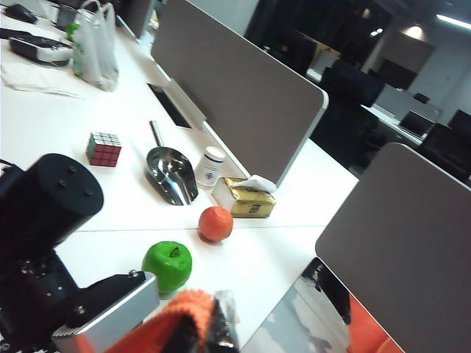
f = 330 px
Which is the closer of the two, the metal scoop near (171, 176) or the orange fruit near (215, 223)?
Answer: orange fruit
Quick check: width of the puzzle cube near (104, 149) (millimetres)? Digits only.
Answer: 74
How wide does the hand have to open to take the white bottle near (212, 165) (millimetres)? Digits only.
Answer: 55
